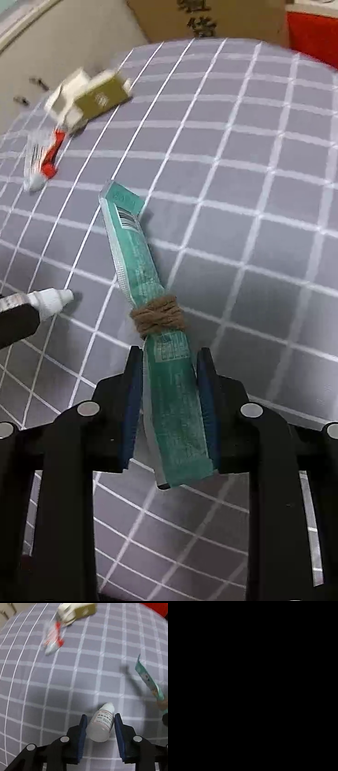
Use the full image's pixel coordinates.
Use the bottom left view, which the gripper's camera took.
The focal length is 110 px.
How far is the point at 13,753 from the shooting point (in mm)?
145

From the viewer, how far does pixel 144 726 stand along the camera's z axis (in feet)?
0.495

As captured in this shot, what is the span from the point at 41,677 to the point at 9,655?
0.099 metres

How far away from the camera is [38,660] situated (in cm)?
18.2

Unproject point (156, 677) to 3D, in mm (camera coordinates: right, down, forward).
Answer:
(125, -17, 169)

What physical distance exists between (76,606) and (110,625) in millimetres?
79

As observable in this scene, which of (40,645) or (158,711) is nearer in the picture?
(158,711)

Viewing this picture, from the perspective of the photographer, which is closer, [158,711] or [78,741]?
[78,741]

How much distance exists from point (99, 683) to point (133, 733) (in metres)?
0.102

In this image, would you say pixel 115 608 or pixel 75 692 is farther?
pixel 115 608

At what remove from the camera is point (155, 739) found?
145mm

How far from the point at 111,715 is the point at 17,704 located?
15.1 centimetres

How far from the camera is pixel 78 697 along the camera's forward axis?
0.166 metres

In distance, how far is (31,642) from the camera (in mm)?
192

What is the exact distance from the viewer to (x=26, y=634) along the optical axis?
0.197 metres

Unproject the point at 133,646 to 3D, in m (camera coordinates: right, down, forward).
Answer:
(0.089, -0.075, 0.184)

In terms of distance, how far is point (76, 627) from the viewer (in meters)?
0.196
